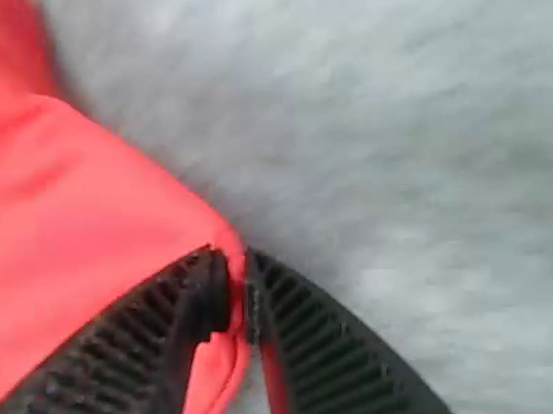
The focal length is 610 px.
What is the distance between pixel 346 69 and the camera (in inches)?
6.99

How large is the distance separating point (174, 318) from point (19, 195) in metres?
0.088

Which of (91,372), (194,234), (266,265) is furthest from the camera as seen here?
(194,234)

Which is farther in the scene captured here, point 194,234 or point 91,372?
point 194,234

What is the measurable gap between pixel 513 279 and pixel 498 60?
0.063 meters

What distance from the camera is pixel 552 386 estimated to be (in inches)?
7.23

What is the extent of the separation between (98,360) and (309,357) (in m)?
0.034

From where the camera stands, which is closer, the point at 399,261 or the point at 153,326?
the point at 153,326

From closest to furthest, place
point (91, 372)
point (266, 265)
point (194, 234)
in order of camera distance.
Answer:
point (91, 372) < point (266, 265) < point (194, 234)

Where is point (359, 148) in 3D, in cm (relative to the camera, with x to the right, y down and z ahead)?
(2.4, -1.7, 18.0)

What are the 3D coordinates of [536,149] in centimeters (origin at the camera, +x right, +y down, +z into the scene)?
(7.3, -1.6, 17.5)

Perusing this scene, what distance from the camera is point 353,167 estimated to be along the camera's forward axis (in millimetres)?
181

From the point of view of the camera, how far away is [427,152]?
17.8 cm

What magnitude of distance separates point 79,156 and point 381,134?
0.086 meters

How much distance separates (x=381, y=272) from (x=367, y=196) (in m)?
0.023

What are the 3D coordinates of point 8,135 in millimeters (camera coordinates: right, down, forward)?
(-76, -20, 173)

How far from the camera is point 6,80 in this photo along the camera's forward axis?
17.1 cm

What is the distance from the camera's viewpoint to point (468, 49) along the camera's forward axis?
0.173m

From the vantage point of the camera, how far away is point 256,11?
0.584 ft

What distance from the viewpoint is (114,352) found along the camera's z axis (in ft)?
0.323

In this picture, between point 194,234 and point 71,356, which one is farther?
point 194,234

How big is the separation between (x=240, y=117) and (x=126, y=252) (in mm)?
52

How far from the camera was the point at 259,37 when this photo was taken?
7.04 inches
